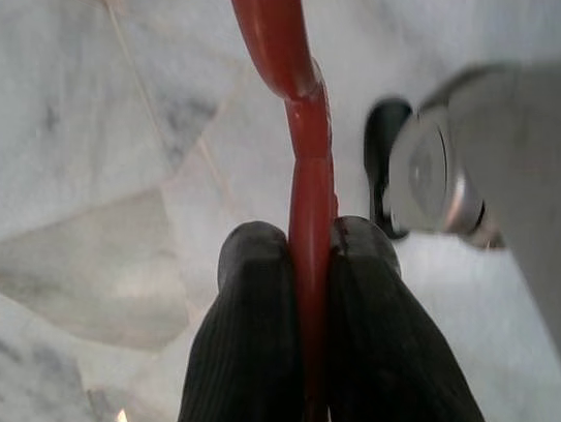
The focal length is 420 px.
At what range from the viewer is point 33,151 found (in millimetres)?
647

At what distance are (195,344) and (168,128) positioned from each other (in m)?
0.584

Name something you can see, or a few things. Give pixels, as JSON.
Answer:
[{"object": "plastic hanger", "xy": [283, 50]}]

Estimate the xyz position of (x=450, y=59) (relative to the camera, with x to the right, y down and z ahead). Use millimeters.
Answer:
(225, -201, 562)

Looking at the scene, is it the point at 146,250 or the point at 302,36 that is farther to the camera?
the point at 146,250

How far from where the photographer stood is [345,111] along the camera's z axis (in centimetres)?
59.8

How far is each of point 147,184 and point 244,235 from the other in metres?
0.584

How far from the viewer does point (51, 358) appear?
70.3cm

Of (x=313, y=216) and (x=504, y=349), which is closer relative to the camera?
(x=313, y=216)

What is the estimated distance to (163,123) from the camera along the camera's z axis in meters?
0.614

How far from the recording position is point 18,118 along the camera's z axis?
642mm

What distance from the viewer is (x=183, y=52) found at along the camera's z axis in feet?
1.944

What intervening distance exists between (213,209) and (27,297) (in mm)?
360

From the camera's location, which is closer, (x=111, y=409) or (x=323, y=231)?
(x=323, y=231)

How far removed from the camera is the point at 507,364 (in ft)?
2.081

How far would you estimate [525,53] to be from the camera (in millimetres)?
550

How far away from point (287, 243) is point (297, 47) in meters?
0.036

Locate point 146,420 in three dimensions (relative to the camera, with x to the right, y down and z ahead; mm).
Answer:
(-228, 354, 702)
